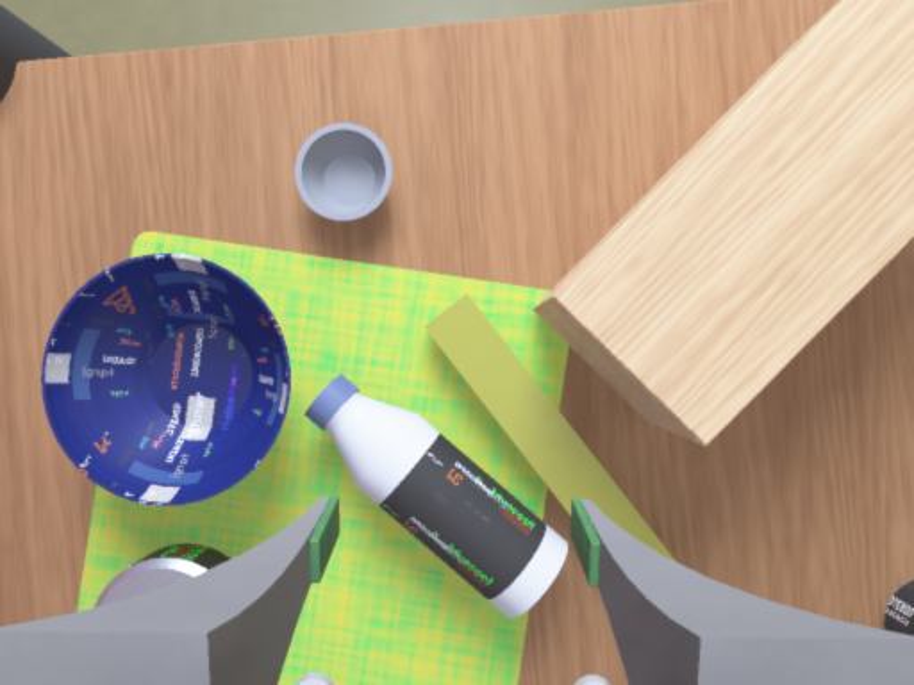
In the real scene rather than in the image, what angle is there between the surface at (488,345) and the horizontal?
~0 deg
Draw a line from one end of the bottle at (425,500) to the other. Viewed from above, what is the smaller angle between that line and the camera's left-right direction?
~41 deg
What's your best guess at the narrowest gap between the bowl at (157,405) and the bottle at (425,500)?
~1.2 cm
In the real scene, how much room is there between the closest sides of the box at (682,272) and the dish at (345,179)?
~10.3 cm
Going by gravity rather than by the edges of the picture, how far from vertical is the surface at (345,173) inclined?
~90 deg
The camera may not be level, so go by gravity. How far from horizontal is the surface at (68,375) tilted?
~58 deg
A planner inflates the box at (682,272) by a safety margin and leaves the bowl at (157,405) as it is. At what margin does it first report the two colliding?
~13.1 cm
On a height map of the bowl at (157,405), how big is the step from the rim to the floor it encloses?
~4.3 cm
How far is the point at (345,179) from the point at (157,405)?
~17.0 cm
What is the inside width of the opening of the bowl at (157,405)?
~12.5 cm
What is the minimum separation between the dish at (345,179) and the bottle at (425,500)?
~8.5 cm
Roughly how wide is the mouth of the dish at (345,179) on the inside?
~4.7 cm
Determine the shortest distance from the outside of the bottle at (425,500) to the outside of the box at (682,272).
~8.0 cm
